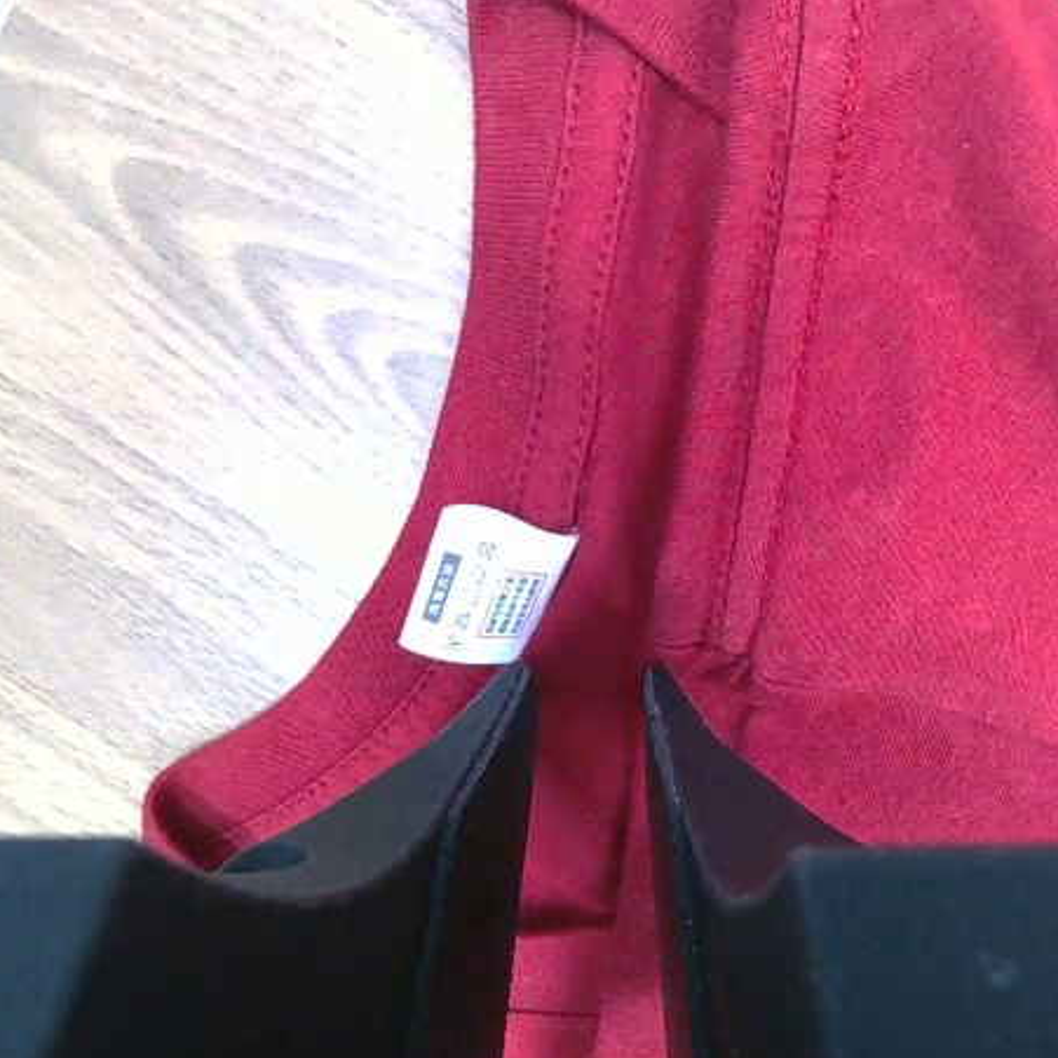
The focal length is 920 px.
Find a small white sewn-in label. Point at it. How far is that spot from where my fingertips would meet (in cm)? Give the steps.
Where the fingertips would meet: pixel (583, 688), depth ≈ 14.9 cm
Small white sewn-in label: pixel (489, 597), depth ≈ 14.5 cm
Ahead = object depth − fingertip depth = 14.5 − 14.9 = -0.4 cm
Right of the fingertips ≈ -1.5 cm
Down from the fingertips ≈ -1.5 cm
Distance = √(ahead² + right² + down²) = √((-0.4)² + (-1.5)² + (-1.5)²) = 2.2 cm
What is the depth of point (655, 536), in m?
0.145
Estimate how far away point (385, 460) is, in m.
0.149
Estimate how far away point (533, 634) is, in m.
0.149
